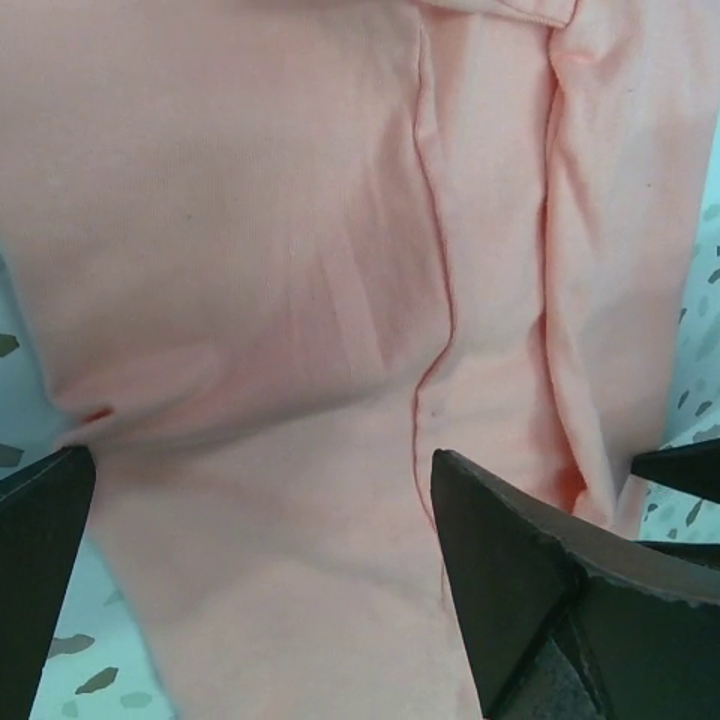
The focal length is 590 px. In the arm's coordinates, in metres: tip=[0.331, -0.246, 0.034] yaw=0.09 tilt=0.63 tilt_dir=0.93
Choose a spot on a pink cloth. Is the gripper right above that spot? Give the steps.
Pink cloth: pixel (330, 240)
Spot straight below the gripper: (232, 428)
Error right in the image ≈ 0.030 m
Error up in the image ≈ 0.051 m
Image right, in the arm's axes = (cos(yaw), sin(yaw)) = (cos(0.09), sin(0.09)) = (0.996, 0.090)
Image up, in the arm's axes = (-sin(yaw), cos(yaw)) = (-0.090, 0.996)
Move = error right × image right + error up × image up = 0.030 × (0.996, 0.090) + 0.051 × (-0.090, 0.996) = (0.025, 0.053) m
New position = tip + move = (0.331, -0.246) + (0.025, 0.053) = (0.356, -0.193) m
Distance to move = √(0.025² + 0.053²) = 0.059 m
Lined up (within 0.02 m)? 0.059 ≥ 0.02, so no
